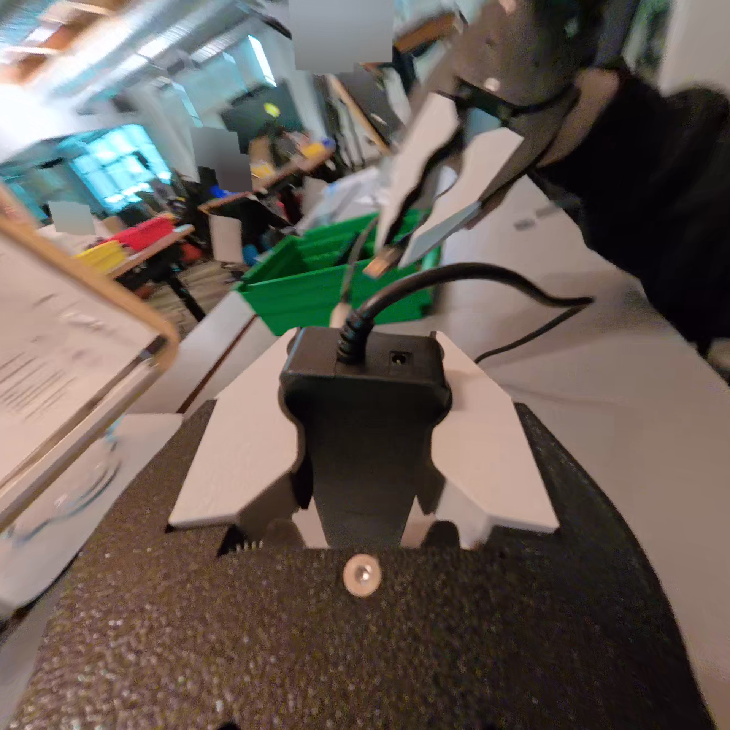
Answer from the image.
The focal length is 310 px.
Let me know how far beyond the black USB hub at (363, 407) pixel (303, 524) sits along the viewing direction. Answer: 171 mm
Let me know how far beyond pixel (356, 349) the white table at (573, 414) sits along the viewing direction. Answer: 169 mm
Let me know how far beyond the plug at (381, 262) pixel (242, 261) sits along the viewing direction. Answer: 3118 mm
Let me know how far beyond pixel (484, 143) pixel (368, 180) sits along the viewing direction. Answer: 1259 mm
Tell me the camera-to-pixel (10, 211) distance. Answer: 4805 mm
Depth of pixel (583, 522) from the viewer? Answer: 62 mm
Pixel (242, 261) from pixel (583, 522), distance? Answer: 3749 mm
